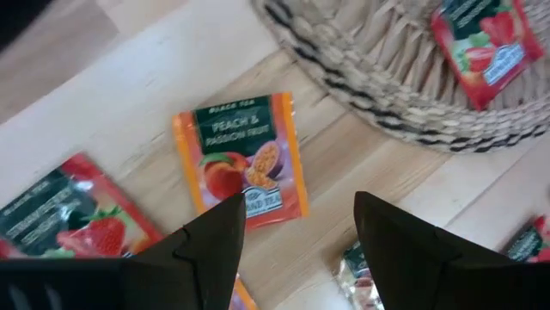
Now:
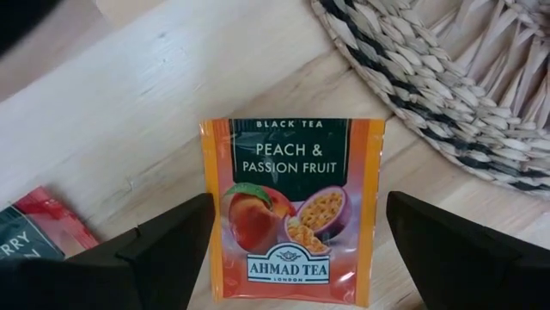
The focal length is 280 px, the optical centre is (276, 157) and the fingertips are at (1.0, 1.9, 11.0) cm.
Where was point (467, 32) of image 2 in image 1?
[375, 34]
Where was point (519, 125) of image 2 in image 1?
[418, 97]
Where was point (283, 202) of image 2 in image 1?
[240, 159]
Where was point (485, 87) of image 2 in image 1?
[391, 72]
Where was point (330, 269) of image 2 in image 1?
[281, 196]
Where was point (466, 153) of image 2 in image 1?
[382, 119]
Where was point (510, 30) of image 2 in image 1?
[404, 32]
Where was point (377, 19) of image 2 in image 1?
[310, 26]
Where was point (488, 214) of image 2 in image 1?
[404, 164]
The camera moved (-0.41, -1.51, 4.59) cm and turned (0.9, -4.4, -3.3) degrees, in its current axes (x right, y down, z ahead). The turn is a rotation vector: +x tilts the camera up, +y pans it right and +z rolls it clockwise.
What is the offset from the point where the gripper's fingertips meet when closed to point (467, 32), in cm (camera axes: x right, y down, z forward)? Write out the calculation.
Match in image 1: (375, 34)
Lens distortion: small
Without the rotation = (375, 34) rotated by (-0.9, 4.4, 3.3) degrees = (406, 42)
Shift in x = 406 - 467 = -61 px
Pixels from centre = 406 - 276 = 130 px
Depth = (focal length * move right - pixels from centre * move ahead) / shift = (280 * (-0.41) - 130 * 4.59) / (-61) = (-114.8 - 596.7) / (-61) = -711.5 / (-61) = 11.7 cm
Right of the camera = (x - centre x) * depth / focal length = (467 - 276) * 11.7 / 280 = 8.0 cm
Down from the camera = (y - centre y) * depth / focal length = (32 - 157) * 11.7 / 280 = -5.2 cm
Offset = (right, down, depth) - fingertips = (8.0, -5.2, 11.7) - (1.0, 1.9, 11.0) = (7.0, -7.1, 0.7) cm
Is that point where the fingertips would close? no
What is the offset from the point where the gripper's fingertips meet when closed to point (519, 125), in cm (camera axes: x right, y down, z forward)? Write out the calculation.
Match in image 1: (418, 97)
Lens distortion: small
Without the rotation = (418, 97) rotated by (-0.9, 4.4, 3.3) degrees = (449, 108)
Shift in x = 449 - 519 = -70 px
Pixels from centre = 449 - 276 = 173 px
Depth = (focal length * move right - pixels from centre * move ahead) / shift = (280 * (-0.41) - 173 * 4.59) / (-70) = (-114.8 - 794.07) / (-70) = -908.87 / (-70) = 13.0 cm
Right of the camera ≈ 11.5 cm
Down from the camera ≈ -1.5 cm
Offset = (right, down, depth) - fingertips = (11.5, -1.5, 13.0) - (1.0, 1.9, 11.0) = (10.5, -3.4, 2.0) cm
Is that point where the fingertips would close? no
